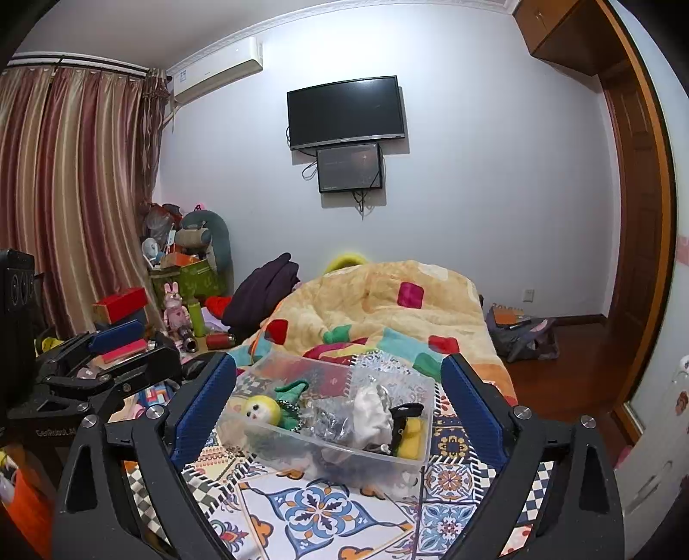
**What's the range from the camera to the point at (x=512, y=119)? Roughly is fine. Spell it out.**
One hundred eighteen centimetres.

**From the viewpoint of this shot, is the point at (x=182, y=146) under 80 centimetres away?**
No.

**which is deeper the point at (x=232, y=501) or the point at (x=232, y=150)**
The point at (x=232, y=150).

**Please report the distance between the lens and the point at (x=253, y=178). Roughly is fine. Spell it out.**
One hundred seventy-one centimetres.

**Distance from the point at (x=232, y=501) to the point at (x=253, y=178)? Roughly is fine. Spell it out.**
One hundred eighty-seven centimetres.

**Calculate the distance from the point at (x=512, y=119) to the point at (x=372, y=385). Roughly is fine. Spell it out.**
One hundred eighty-five centimetres.

